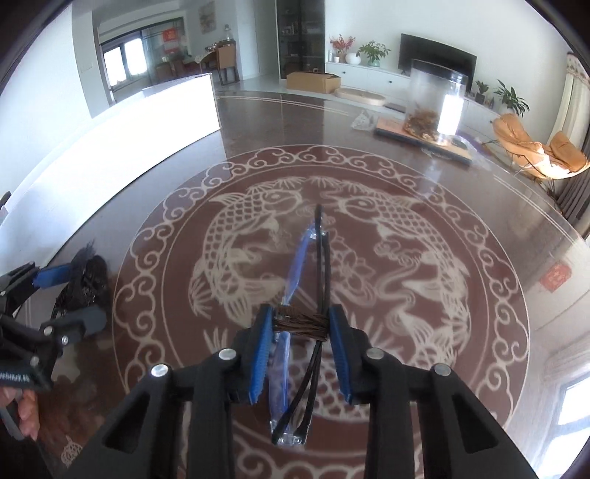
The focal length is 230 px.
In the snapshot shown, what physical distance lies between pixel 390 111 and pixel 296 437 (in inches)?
99.14

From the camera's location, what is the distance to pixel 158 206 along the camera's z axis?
0.665ft

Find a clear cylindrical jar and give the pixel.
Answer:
(435, 100)

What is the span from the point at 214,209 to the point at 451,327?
0.211 m

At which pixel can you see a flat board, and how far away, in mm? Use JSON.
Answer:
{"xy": [424, 142], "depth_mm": 260}

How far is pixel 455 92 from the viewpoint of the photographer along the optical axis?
188mm

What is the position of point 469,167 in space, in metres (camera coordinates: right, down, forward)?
(0.251, -0.126, 0.247)

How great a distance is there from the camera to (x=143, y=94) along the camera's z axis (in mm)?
354

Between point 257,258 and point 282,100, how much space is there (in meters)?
0.430

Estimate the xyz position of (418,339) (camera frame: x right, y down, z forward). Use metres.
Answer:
(0.073, 0.052, 0.118)

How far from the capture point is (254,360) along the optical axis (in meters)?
0.072

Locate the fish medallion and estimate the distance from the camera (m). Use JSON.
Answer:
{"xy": [258, 228], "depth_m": 0.175}

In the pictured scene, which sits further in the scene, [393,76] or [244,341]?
[393,76]

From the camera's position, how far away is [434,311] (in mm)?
128

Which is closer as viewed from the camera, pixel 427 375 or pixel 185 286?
pixel 427 375

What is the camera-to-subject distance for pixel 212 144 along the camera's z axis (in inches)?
11.11

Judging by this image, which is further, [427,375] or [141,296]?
[141,296]

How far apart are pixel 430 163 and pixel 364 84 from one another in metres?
2.749

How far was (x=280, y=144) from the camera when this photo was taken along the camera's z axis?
0.872 feet

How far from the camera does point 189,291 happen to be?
143 mm
